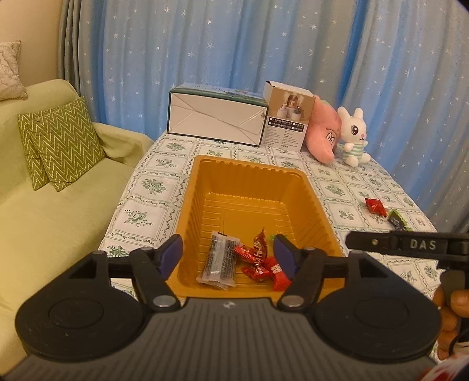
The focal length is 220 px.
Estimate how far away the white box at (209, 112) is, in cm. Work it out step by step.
Physical size: about 26.9 cm
Edges: (168, 106), (265, 120)
Apparent size = sqrt((265 - 168)^2 + (120 - 106)^2) = 98 px
Depth = focal length * physical size / apparent size = 220 * 26.9 / 98 = 60.4 cm
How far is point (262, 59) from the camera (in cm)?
77.6
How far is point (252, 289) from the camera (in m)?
0.261
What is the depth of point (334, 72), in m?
0.669
